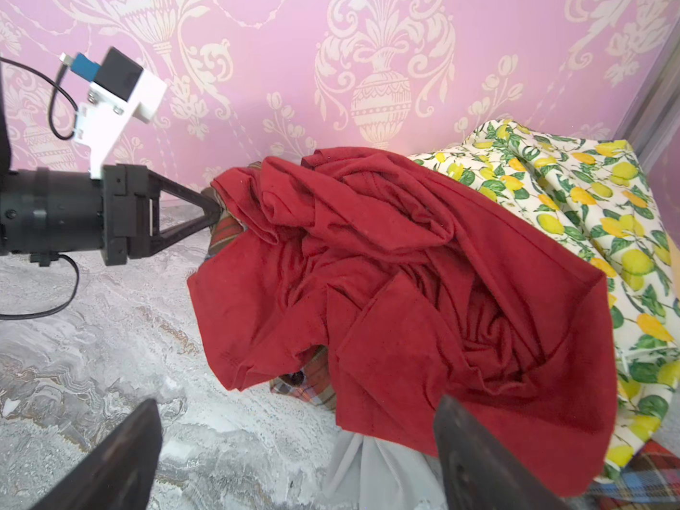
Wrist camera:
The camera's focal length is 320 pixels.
- Which side of the grey cloth @ <380, 473> is the lemon-print cloth @ <572, 184> on in the image, left or right?
= right
- From the camera's view, does the lemon-print cloth @ <572, 184> sit to the right or to the left of the plain red cloth @ <377, 262>?
= right
- In image coordinates, must the lemon-print cloth @ <572, 184> move up or down to reach the grey cloth @ <380, 473>?
= down
- Assuming the plain red cloth @ <377, 262> stays put, should the lemon-print cloth @ <572, 184> be carried down or up in the picture to reach it?
= down
